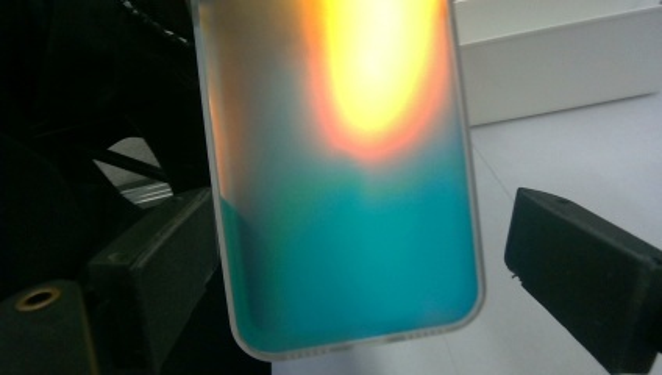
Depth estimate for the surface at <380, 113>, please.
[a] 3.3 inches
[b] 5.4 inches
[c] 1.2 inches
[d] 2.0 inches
a
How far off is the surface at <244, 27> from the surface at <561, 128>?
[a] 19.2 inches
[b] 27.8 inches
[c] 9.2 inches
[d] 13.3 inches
d
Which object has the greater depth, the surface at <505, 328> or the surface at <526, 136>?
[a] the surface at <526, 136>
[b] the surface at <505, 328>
a
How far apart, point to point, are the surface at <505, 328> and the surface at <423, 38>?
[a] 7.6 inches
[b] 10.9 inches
a
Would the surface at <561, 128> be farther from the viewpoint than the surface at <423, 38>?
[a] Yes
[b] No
a
